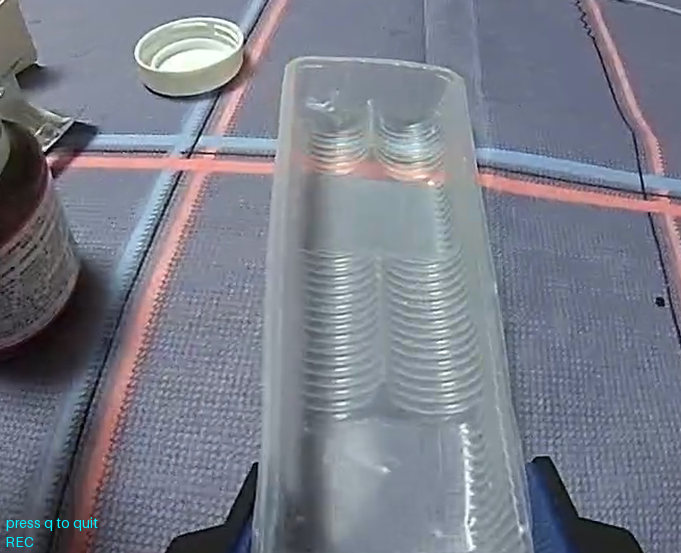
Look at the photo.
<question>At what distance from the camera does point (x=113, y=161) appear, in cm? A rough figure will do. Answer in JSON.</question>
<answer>{"answer_cm": 20}</answer>
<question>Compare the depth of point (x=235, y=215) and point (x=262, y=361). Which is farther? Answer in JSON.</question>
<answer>{"answer": "point (x=235, y=215)"}</answer>
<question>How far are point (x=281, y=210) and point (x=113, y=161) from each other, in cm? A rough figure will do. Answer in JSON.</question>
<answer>{"answer_cm": 7}</answer>
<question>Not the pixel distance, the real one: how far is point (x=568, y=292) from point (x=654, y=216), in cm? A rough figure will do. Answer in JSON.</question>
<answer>{"answer_cm": 5}</answer>
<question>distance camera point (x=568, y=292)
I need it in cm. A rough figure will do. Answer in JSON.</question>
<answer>{"answer_cm": 17}</answer>
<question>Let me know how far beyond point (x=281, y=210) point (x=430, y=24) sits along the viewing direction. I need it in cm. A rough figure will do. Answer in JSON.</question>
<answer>{"answer_cm": 9}</answer>
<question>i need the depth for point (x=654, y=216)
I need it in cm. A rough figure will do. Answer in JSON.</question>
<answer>{"answer_cm": 19}</answer>
